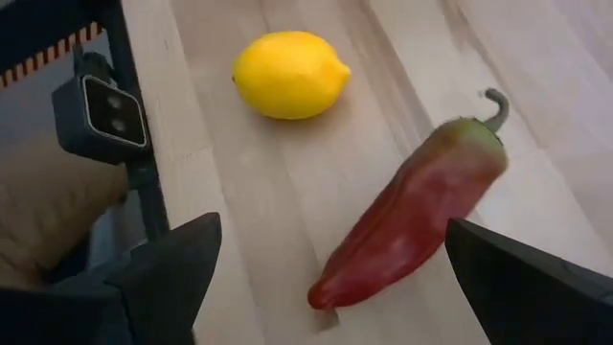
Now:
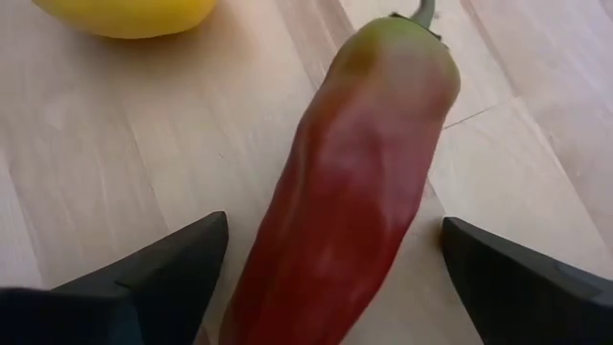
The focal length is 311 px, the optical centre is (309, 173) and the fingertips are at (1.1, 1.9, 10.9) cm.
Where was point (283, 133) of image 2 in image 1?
[379, 173]
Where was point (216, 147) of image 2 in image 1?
[337, 179]
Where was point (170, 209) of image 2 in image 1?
[310, 213]
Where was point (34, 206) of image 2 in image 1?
[235, 210]
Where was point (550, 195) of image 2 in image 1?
[564, 218]
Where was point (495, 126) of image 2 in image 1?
[523, 168]
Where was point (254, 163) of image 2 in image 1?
[359, 189]
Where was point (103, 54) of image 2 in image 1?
[271, 127]
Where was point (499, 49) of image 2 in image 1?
[528, 117]
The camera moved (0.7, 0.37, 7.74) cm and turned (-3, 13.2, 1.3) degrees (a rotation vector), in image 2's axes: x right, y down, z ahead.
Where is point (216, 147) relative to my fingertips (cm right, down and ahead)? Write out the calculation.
Same point in image 1: (337, 179)
Lens distortion: small
Corrected for the turn = (337, 179) rotated by (3, -13.2, -1.3) degrees = (265, 163)
Parallax in x = 265 - 216 = 49 px
Pixels from centre = 265 - 309 = -44 px
Depth = (focal length * move right - pixels from centre * move ahead) / parallax = (311 * 0.7 - (-44) * 7.74) / 49 = (217.7 - (-340.56)) / 49 = 558.26 / 49 = 11.4 cm
Right of the camera = (x - centre x) * depth / focal length = (216 - 309) * 11.4 / 311 = -3.4 cm
Down from the camera = (y - centre y) * depth / focal length = (147 - 173) * 11.4 / 311 = -1.0 cm
Offset = (right, down, depth) - fingertips = (-3.4, -1.0, 11.4) - (1.1, 1.9, 10.9) = (-4.5, -2.9, 0.5) cm
Between the fingers? no
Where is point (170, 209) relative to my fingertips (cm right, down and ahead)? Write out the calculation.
Same point in image 1: (310, 213)
Lens distortion: small
Corrected for the turn = (310, 213) rotated by (3, -13.2, -1.3) degrees = (238, 198)
Parallax in x = 238 - 170 = 68 px
Pixels from centre = 238 - 309 = -71 px
Depth = (focal length * move right - pixels from centre * move ahead) / parallax = (311 * 0.7 - (-71) * 7.74) / 68 = (217.7 - (-549.54)) / 68 = 767.24 / 68 = 11.3 cm
Right of the camera = (x - centre x) * depth / focal length = (170 - 309) * 11.3 / 311 = -5.1 cm
Down from the camera = (y - centre y) * depth / focal length = (209 - 173) * 11.3 / 311 = 1.3 cm
Offset = (right, down, depth) - fingertips = (-5.1, 1.3, 11.3) - (1.1, 1.9, 10.9) = (-6.2, -0.6, 0.4) cm
Between the fingers? no
